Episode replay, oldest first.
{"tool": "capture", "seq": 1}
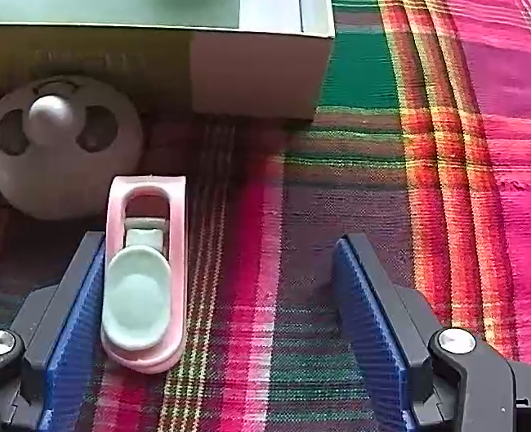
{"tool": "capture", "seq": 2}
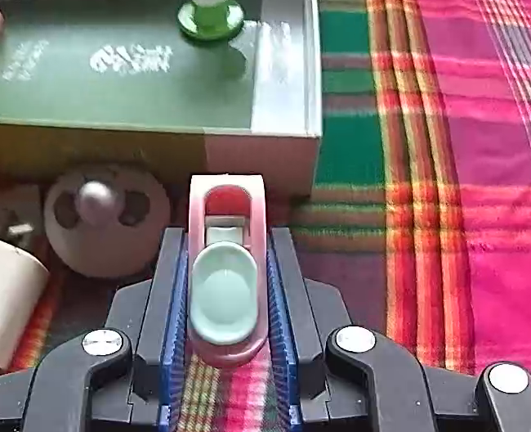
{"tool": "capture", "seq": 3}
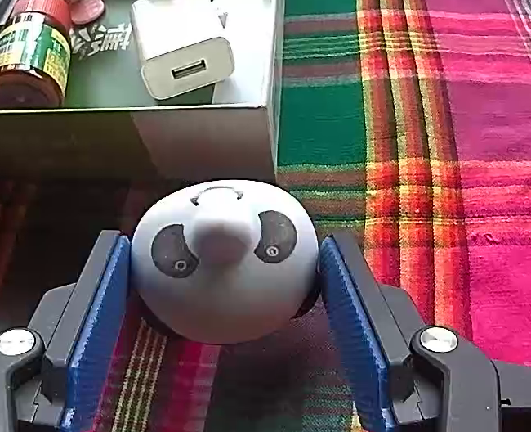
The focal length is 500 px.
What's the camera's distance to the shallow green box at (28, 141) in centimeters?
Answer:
14.8cm
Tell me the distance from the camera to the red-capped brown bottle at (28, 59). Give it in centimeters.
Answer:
15.6cm
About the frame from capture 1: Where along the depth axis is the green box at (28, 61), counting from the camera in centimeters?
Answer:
12.6cm
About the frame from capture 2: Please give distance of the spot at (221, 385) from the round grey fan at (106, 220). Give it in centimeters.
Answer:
6.5cm
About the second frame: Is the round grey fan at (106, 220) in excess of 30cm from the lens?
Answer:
no
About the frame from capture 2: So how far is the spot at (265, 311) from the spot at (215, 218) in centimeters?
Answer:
2.6cm
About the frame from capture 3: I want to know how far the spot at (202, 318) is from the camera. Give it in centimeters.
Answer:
11.5cm
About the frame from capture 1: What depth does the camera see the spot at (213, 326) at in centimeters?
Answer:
12.3cm
